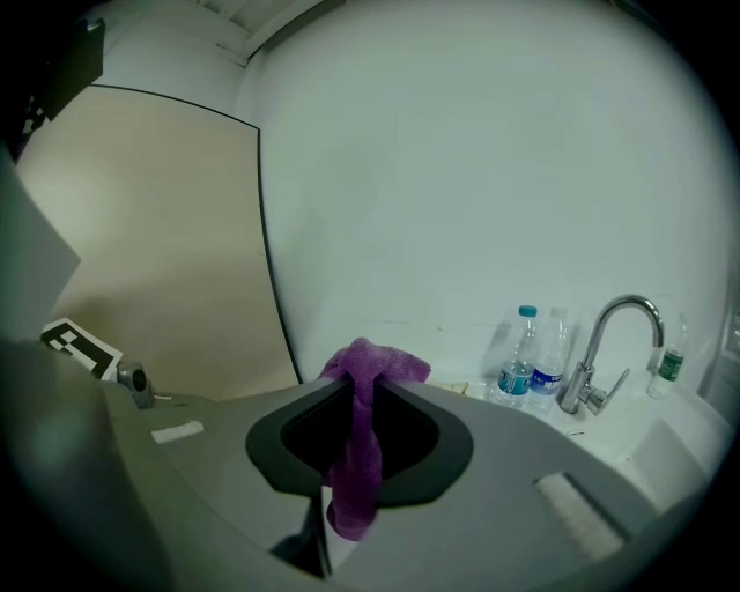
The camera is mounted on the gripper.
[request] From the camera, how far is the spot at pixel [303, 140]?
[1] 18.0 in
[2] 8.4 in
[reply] [1] 18.0 in
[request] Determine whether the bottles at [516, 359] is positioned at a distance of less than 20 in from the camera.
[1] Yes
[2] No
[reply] [1] Yes
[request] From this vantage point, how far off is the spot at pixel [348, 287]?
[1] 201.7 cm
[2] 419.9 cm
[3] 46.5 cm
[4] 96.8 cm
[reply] [3] 46.5 cm
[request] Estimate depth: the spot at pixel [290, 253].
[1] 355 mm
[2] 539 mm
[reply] [2] 539 mm
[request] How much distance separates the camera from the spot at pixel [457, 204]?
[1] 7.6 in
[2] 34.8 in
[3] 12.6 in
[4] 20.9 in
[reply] [3] 12.6 in
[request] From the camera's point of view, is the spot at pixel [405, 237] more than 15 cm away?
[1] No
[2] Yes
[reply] [2] Yes
